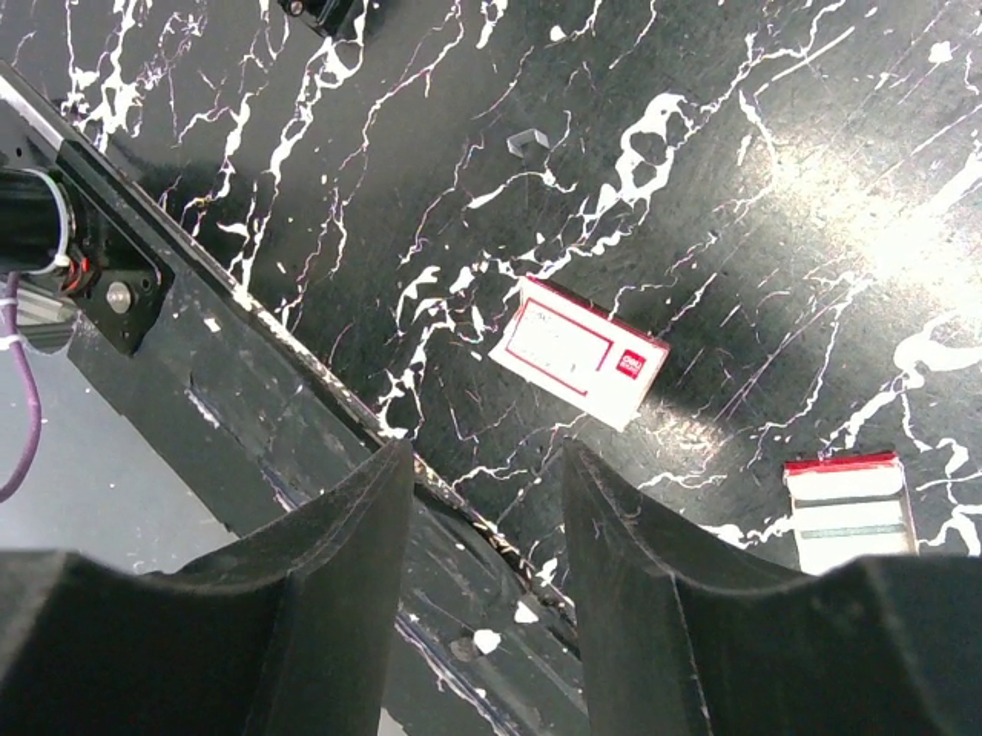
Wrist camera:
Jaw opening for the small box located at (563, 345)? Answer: Around 4.0 centimetres across.
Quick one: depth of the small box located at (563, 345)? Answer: 25.6 centimetres.
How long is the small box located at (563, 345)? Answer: Probably 6.5 centimetres.
